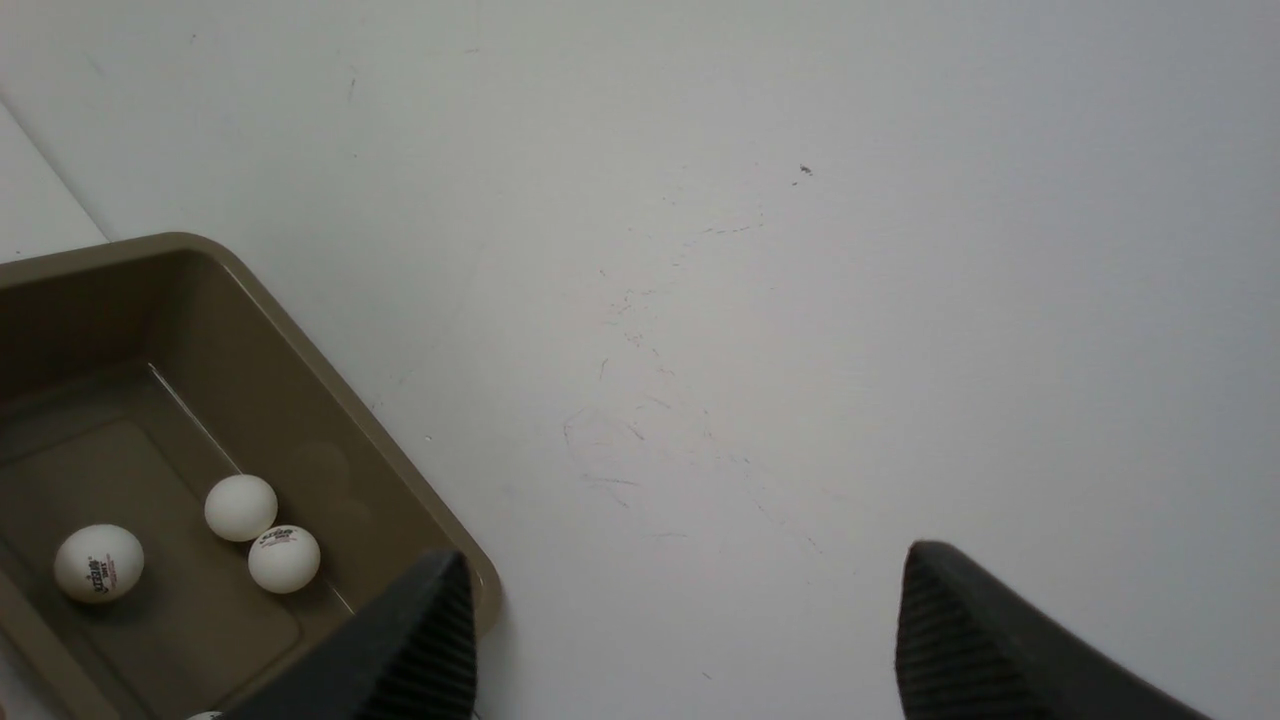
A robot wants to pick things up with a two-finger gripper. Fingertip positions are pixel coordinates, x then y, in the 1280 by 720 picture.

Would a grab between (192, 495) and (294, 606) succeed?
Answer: Yes

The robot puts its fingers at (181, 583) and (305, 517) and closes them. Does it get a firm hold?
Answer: No

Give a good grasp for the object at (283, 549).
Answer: [[196, 493], [298, 603]]

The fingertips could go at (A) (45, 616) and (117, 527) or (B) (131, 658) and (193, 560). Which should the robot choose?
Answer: A

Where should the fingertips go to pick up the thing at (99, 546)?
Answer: [[1, 567], [172, 582]]

